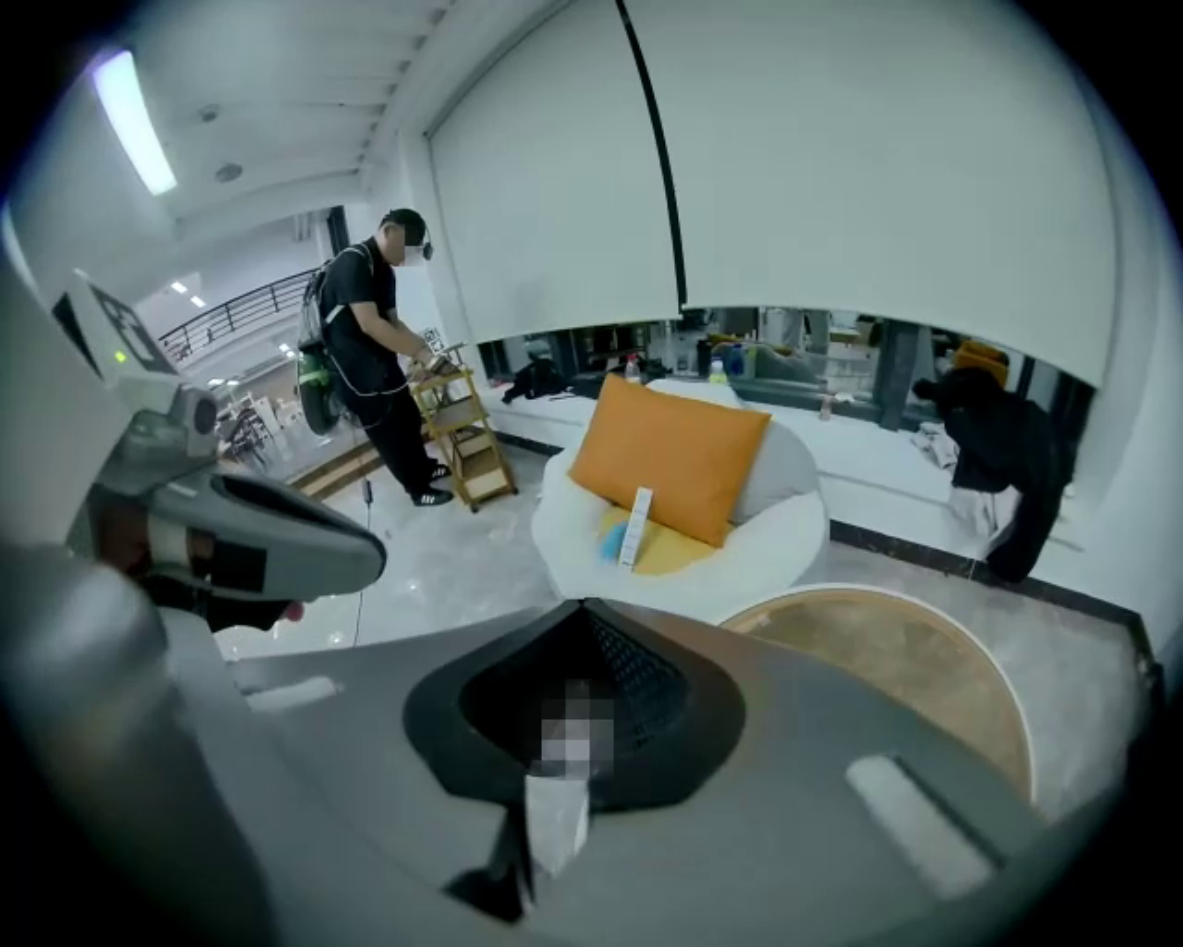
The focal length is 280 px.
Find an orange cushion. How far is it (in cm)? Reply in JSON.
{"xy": [684, 448], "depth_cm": 72.5}
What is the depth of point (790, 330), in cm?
126.4
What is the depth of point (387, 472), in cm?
198.3
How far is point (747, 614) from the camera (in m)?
0.333
